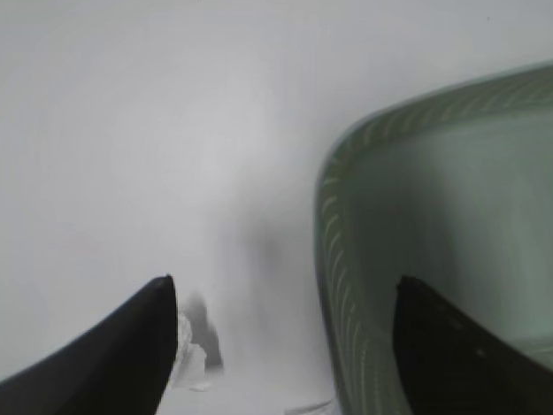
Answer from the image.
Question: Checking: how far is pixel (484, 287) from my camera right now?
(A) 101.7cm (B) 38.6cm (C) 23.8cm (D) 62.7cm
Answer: (C)

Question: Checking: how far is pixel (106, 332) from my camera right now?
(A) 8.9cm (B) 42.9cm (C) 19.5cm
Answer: (A)

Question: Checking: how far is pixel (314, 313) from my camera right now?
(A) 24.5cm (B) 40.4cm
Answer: (A)

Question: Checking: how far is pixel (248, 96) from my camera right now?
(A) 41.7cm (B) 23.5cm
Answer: (B)

